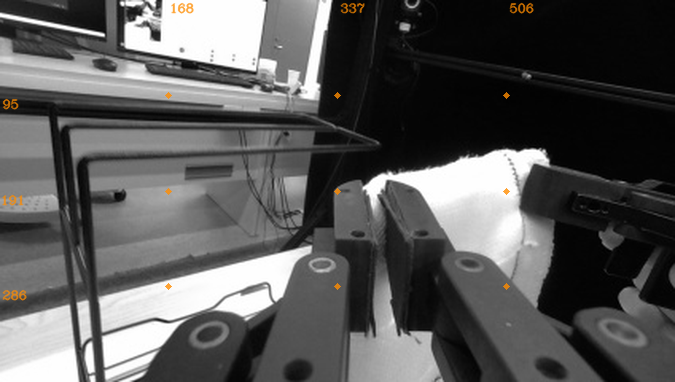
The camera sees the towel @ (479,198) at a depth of 0.16 m.
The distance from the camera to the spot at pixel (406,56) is 1.35 m.
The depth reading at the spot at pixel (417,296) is 0.08 m.
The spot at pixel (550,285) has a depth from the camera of 1.09 m.
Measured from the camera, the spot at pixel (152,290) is 0.47 m away.
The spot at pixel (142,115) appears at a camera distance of 0.94 m.
